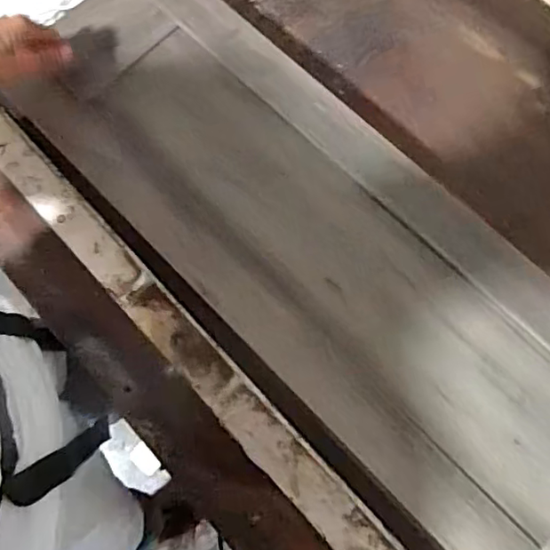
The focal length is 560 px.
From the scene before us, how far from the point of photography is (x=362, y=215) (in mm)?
637

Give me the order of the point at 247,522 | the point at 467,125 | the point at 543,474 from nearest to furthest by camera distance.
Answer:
the point at 543,474
the point at 247,522
the point at 467,125

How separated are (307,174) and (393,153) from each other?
10.5cm

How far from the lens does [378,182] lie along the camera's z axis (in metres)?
0.643

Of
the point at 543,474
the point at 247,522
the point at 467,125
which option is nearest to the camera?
the point at 543,474

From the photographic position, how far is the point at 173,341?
678 millimetres

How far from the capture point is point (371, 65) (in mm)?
780

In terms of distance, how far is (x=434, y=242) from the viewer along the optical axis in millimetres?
635

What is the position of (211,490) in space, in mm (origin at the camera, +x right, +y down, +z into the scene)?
(-74, 239, 664)

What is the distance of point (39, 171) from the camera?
2.298 ft

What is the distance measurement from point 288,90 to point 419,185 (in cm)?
19.0

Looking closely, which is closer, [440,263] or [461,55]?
[440,263]

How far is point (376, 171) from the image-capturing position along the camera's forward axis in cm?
64.4

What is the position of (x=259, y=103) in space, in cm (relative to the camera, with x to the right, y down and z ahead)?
(-1.9, -20.6, 65.2)

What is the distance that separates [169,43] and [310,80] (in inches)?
7.19

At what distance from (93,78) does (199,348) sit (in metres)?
0.356

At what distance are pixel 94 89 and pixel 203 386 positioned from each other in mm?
384

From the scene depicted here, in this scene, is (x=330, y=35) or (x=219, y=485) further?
(x=330, y=35)

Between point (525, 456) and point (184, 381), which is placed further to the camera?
point (184, 381)

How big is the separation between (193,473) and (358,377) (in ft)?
0.734

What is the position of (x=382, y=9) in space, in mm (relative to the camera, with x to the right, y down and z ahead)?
(159, -392, 800)

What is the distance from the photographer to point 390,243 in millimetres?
636

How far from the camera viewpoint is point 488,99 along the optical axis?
0.766 meters
